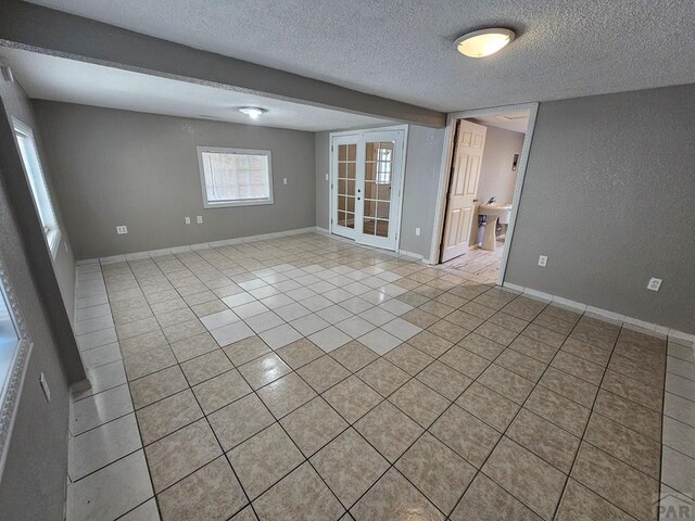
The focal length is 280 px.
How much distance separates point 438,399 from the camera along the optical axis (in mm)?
1884

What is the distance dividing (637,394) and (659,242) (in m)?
1.54

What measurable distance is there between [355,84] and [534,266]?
2880mm

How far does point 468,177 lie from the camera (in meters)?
4.43

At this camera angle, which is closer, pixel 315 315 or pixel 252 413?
pixel 252 413

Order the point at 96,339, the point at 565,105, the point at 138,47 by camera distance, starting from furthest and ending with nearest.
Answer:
the point at 565,105 > the point at 96,339 > the point at 138,47

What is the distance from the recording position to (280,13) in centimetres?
143

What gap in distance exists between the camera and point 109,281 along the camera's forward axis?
3.57 m

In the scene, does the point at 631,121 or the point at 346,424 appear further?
the point at 631,121

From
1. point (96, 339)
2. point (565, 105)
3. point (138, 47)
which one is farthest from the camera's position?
point (565, 105)

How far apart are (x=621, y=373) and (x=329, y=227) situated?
16.4ft

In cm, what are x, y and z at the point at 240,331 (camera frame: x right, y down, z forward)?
(-98, 65, 259)

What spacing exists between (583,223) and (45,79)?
543 cm

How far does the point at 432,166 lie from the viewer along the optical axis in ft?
13.8

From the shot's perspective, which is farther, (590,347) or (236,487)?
(590,347)

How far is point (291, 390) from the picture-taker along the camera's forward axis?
1939 mm

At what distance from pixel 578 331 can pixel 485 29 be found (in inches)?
107

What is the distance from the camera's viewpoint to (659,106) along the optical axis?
8.04 ft

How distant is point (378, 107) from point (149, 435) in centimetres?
325

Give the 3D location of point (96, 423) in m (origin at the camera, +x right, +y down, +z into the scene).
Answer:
(-1.47, 0.96, 1.66)

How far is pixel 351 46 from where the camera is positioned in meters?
1.77

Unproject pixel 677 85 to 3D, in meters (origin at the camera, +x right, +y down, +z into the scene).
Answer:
(2.73, -1.45, 2.35)

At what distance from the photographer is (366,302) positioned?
321 cm
